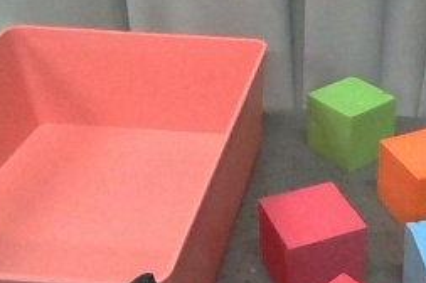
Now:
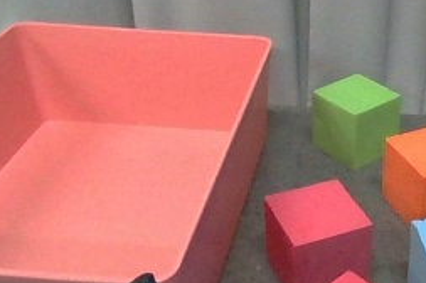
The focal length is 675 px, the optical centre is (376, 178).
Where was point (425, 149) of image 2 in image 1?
[419, 151]
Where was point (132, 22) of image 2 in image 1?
[126, 25]
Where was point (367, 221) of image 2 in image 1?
[362, 223]
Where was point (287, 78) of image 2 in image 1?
[282, 80]
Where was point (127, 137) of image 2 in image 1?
[122, 140]
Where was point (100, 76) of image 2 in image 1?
[95, 79]
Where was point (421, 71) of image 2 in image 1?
[416, 73]
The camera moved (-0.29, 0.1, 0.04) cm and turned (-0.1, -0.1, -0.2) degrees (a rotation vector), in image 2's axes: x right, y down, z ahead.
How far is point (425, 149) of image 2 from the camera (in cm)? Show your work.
In image 1: (419, 151)
Lens distortion: small
With the camera's turn undone = (419, 151) rotated by (0.1, 0.1, 0.2) degrees = (420, 150)
Shift in x = 420 - 425 = -5 px, too small to triangulate
Estimated depth: about 55.4 cm
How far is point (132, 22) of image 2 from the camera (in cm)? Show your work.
In image 1: (126, 25)
Lens distortion: small
With the camera's turn undone = (126, 25) rotated by (0.1, 0.1, 0.2) degrees = (128, 23)
Shift in x = 128 - 132 = -4 px, too small to triangulate
Estimated depth: about 71.5 cm
